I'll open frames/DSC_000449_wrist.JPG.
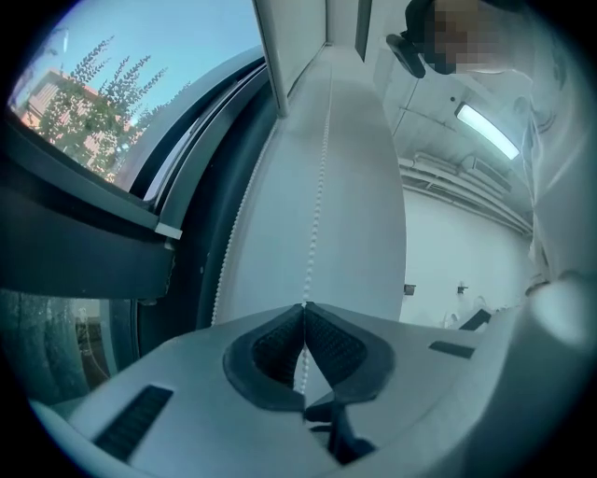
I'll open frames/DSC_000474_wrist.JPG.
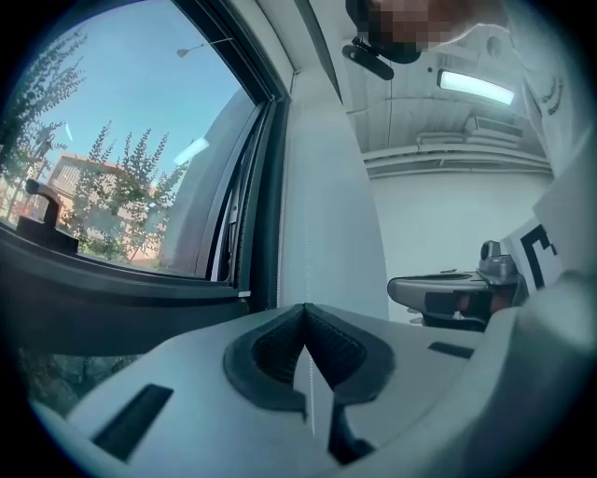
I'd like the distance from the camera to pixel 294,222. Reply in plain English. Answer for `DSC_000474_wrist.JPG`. I'd estimate 13.1 in.
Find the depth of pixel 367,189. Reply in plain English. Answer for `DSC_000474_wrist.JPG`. Roughly 11.1 in.
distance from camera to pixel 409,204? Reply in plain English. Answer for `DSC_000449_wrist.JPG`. 66.7 in from the camera.
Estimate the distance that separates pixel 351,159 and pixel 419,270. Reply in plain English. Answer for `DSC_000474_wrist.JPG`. 67.2 in
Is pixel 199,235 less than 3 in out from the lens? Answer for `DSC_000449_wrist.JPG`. no
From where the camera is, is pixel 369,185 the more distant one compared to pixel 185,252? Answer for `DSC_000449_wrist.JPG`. yes
